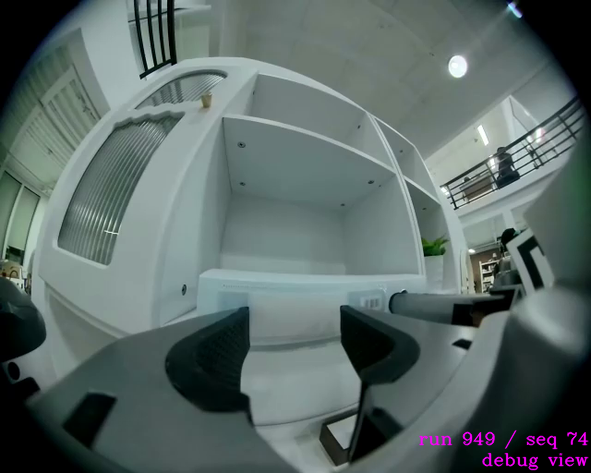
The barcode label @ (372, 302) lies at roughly 11.2 centimeters from the camera.
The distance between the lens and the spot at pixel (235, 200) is 40.1 centimeters.
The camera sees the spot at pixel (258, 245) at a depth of 38.8 centimeters.
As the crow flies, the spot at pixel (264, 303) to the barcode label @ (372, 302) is 9.5 centimeters.
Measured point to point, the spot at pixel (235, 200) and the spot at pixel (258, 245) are 15.6 centimeters apart.
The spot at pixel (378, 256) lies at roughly 32.8 centimeters from the camera.
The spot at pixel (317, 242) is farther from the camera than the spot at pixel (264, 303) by 35.0 centimeters.
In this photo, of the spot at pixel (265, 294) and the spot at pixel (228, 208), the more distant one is the spot at pixel (228, 208).
